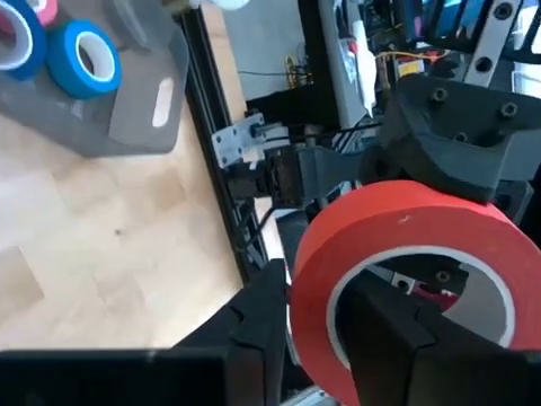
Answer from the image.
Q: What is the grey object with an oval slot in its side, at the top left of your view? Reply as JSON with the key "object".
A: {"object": "plastic tray"}
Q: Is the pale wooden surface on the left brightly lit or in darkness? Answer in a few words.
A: Brightly lit
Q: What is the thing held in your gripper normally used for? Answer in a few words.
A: Sticking or marking things
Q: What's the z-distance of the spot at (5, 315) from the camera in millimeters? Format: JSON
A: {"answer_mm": 261}
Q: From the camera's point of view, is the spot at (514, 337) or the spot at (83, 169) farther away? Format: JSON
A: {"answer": "spot at (83, 169)"}
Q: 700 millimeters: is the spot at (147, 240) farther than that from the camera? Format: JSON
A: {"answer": false}
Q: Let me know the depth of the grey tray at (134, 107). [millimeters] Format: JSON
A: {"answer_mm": 361}
